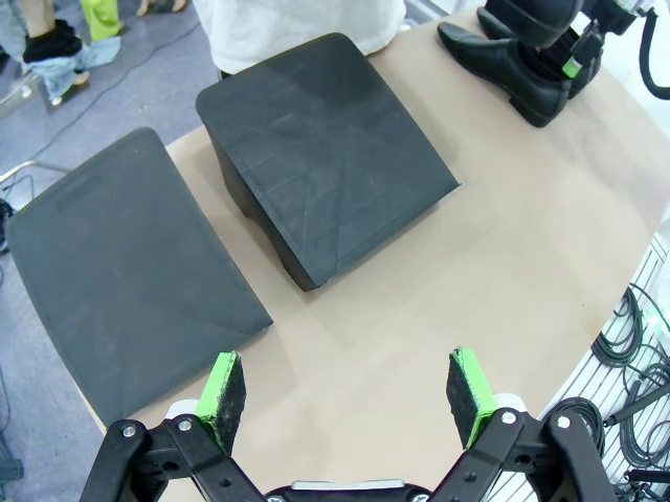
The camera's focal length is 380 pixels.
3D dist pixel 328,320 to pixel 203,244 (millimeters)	165
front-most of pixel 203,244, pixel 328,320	pixel 203,244
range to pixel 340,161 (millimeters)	405
